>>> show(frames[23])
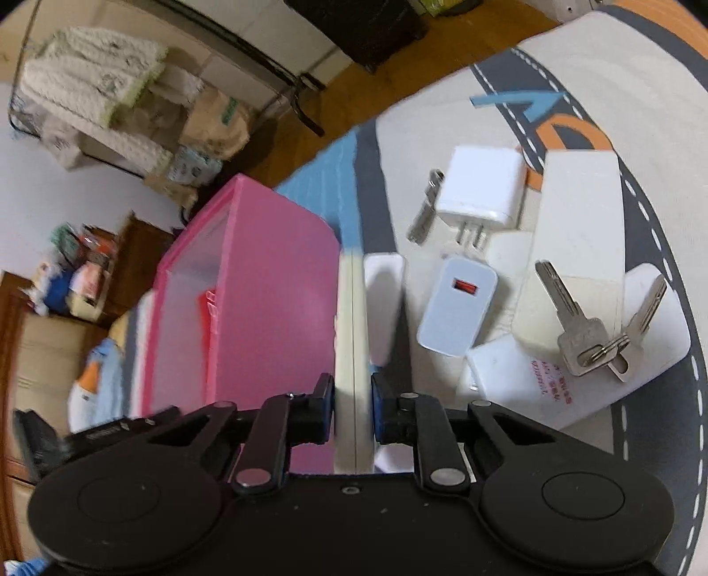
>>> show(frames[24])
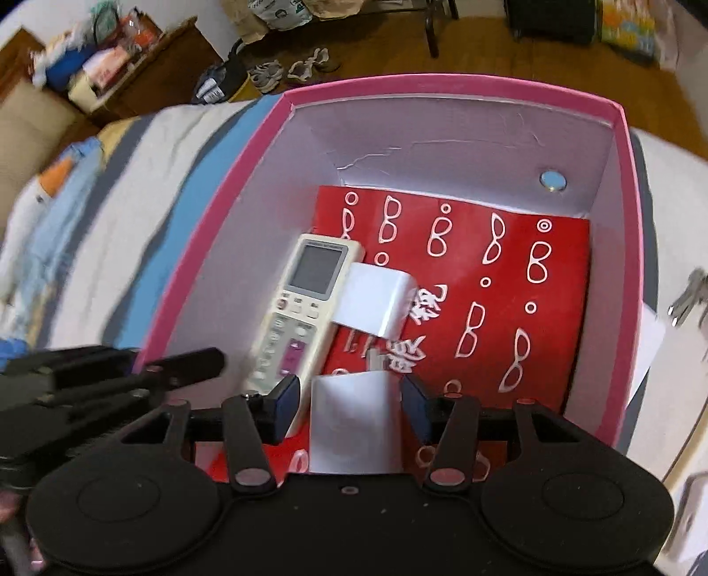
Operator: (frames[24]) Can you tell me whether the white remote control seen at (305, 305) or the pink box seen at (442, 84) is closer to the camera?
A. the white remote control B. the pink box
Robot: B
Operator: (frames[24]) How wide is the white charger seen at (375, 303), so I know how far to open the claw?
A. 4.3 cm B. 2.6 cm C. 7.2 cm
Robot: A
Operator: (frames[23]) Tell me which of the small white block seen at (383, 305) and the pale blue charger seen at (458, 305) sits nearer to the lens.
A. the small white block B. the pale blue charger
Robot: B
